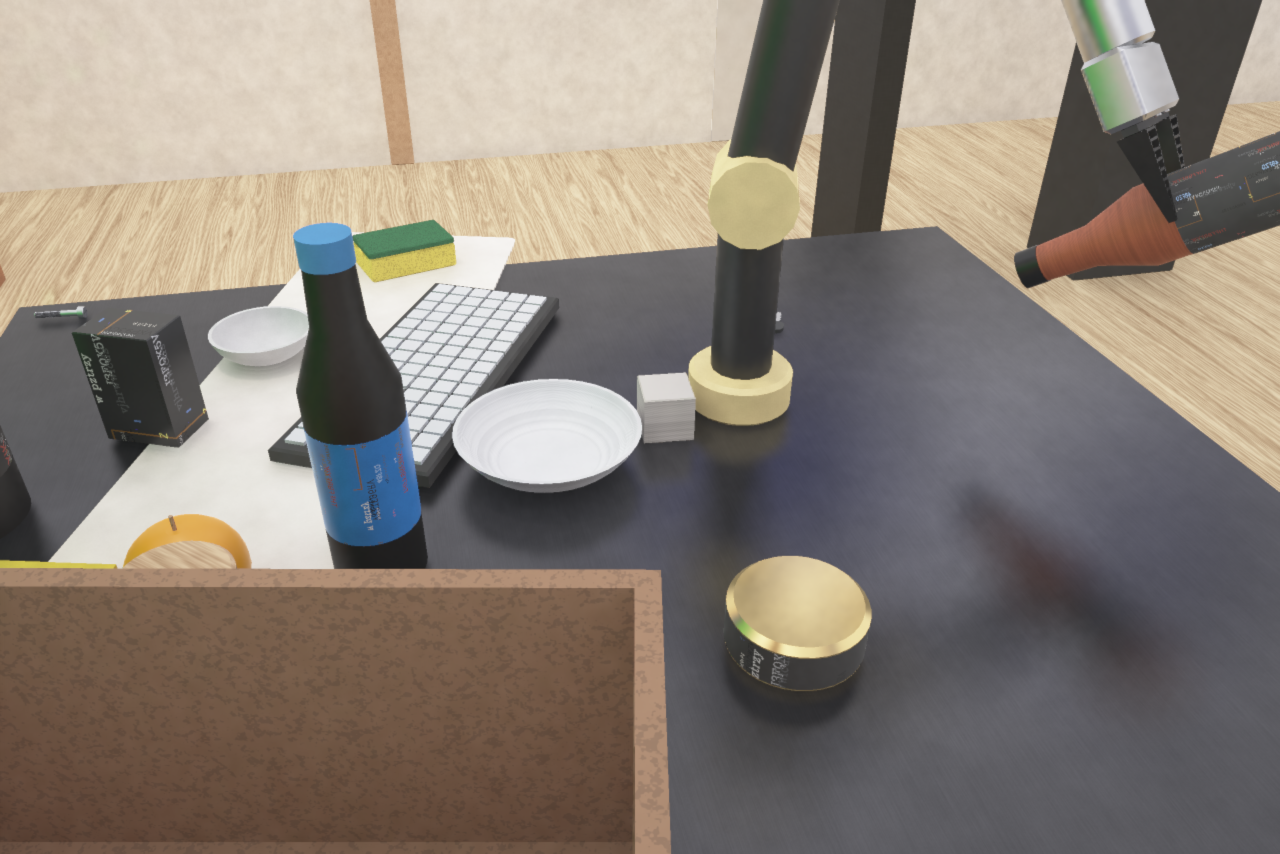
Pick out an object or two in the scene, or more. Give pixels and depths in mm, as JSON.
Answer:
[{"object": "box", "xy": [142, 376], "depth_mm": 723}]

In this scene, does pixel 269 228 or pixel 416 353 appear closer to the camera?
pixel 416 353

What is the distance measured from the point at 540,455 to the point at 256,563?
0.216 meters

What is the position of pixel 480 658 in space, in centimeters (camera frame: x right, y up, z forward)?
(-6.6, -9.6, 40.8)

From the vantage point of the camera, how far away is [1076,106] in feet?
8.753

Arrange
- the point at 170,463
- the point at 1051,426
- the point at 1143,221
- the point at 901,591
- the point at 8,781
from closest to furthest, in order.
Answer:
the point at 8,781, the point at 901,591, the point at 1143,221, the point at 170,463, the point at 1051,426

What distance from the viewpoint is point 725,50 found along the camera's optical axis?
3627 millimetres

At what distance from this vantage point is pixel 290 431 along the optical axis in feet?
2.466

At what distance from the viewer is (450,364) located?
83.8cm

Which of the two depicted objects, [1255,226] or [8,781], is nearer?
[8,781]

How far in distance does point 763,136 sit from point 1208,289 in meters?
2.555

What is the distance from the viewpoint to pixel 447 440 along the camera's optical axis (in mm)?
743

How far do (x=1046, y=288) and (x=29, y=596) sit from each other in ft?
9.041

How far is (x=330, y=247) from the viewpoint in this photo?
51.1 cm

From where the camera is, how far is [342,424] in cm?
55.2

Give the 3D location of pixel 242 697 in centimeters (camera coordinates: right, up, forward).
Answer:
(-17.0, -11.6, 42.0)

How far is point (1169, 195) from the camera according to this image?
2.208ft

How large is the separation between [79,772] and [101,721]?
40mm
